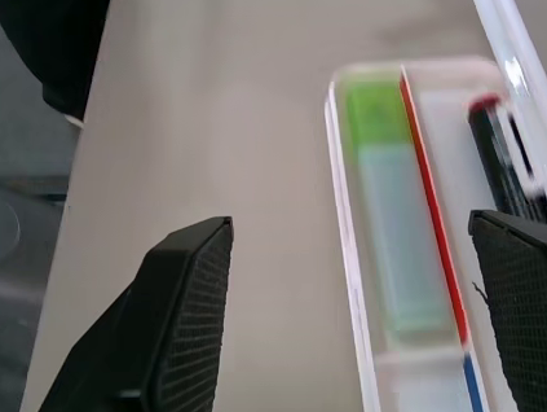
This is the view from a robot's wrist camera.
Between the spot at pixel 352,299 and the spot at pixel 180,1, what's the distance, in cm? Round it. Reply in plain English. The distance of the spot at pixel 352,299 from the spot at pixel 180,1 is about 21 centimetres.
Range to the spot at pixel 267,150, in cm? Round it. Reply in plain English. Measured from the camera, the spot at pixel 267,150 is 26 centimetres away.
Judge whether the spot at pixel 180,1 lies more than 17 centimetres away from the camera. yes
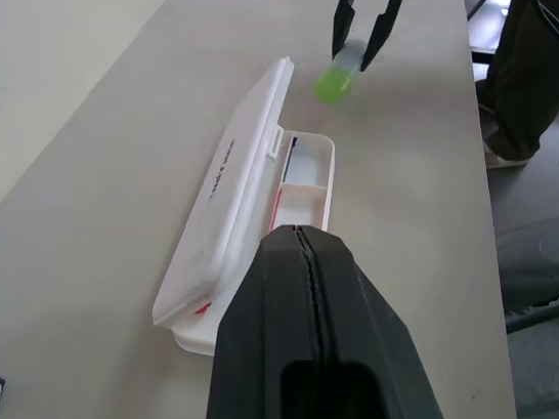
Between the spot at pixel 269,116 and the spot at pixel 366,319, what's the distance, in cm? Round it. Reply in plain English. The distance of the spot at pixel 269,116 from the spot at pixel 366,319 is about 23 centimetres.
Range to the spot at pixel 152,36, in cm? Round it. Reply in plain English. Measured from the camera, the spot at pixel 152,36 is 51 centimetres away.
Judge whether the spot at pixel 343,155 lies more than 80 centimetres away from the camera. no
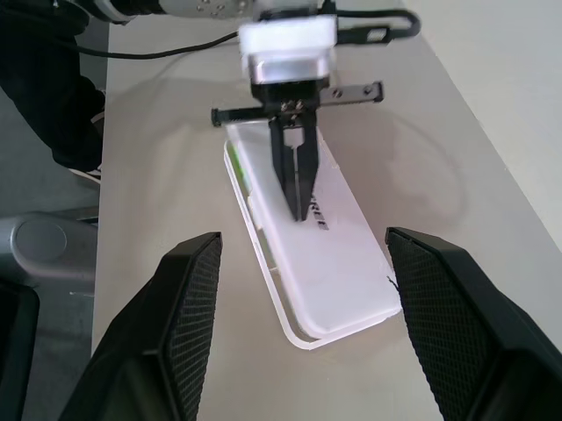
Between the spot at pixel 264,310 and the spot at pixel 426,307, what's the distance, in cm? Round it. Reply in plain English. The distance of the spot at pixel 264,310 from the spot at pixel 426,307 is about 21 centimetres.
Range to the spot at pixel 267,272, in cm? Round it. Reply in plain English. Measured from the camera, the spot at pixel 267,272 is 29 centimetres away.
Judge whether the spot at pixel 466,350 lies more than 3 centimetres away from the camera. yes
